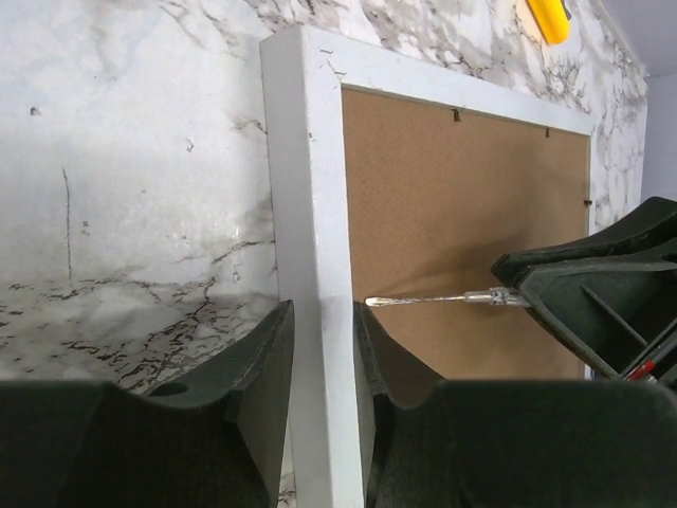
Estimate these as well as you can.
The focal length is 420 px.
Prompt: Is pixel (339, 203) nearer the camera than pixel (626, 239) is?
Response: Yep

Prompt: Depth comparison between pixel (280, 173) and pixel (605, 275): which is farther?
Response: Pixel (605, 275)

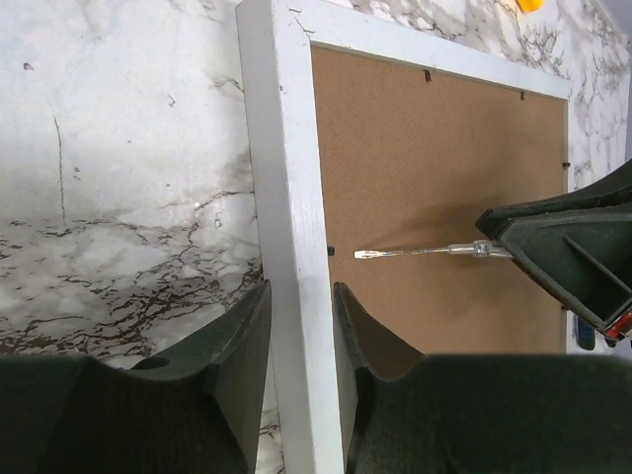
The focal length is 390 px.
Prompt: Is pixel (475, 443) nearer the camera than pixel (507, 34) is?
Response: Yep

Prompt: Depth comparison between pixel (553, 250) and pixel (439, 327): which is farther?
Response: Pixel (439, 327)

